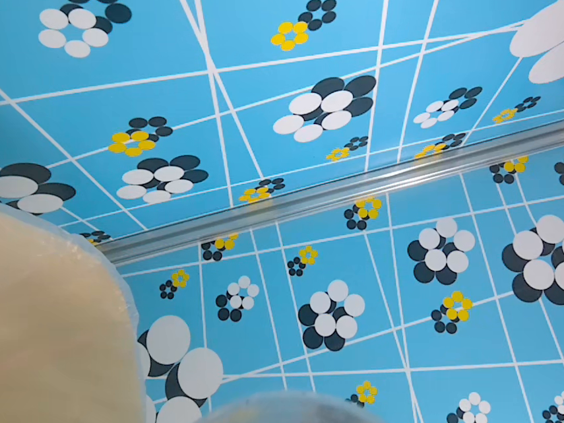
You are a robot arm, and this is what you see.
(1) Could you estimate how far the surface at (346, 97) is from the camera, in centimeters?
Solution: It's about 56.2 centimeters away.
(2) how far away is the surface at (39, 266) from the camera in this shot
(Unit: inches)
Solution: About 10.2 inches from the camera.
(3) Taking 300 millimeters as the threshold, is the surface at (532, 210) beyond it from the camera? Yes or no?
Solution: Yes
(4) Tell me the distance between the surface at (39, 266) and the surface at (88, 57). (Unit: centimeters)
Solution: approx 22.6 centimeters
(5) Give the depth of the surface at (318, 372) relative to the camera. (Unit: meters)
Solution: Roughly 0.715 meters.
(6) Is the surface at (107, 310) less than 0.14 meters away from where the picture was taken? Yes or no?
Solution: No
